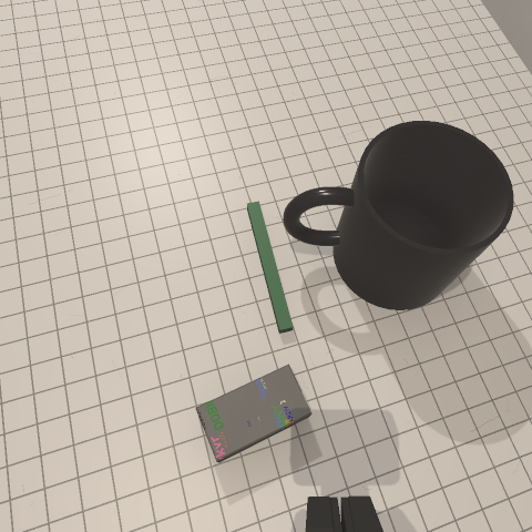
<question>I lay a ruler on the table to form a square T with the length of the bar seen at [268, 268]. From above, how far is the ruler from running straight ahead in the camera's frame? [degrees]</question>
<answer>Around 77°.</answer>
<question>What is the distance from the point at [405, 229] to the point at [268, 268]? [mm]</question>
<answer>Around 100mm.</answer>
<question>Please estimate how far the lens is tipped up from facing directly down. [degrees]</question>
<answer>Around 24°.</answer>
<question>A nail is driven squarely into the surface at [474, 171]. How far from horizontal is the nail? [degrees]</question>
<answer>Around 0°.</answer>
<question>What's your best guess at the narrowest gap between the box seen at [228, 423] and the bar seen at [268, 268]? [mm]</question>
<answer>Around 24mm.</answer>
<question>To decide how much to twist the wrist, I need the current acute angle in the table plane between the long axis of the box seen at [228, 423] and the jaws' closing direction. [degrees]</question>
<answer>Around 25°.</answer>
